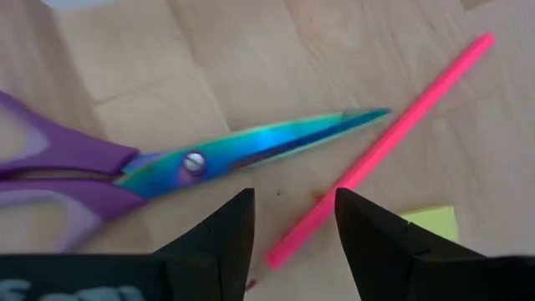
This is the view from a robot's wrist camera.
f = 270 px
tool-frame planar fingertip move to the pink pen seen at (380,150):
right: 4.3 cm; up: 1.1 cm
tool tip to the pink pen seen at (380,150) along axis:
2.6 cm
